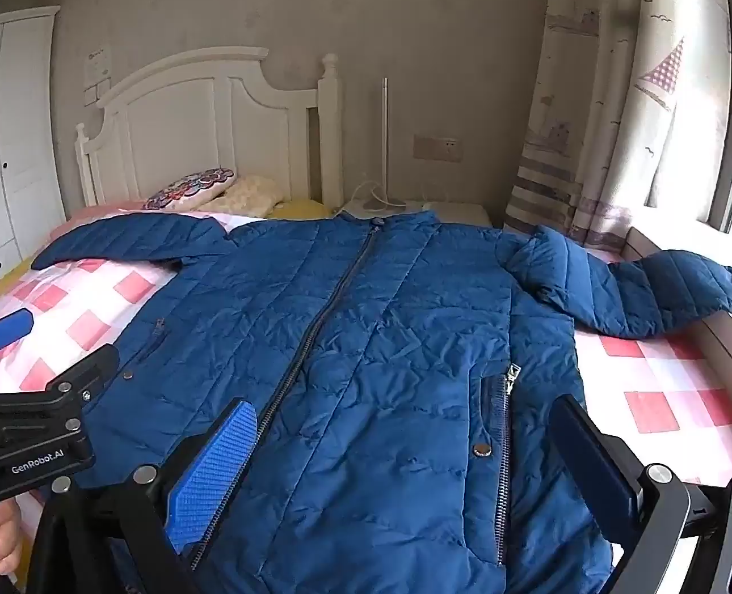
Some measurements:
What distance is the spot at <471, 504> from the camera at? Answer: About 18.2 centimeters
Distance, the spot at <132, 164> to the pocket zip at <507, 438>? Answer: About 184.3 centimeters
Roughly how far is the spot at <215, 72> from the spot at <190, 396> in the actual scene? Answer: About 136.8 centimeters
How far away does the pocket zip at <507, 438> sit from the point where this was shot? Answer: About 22.5 centimeters
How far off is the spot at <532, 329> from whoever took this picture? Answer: About 31.8 centimeters
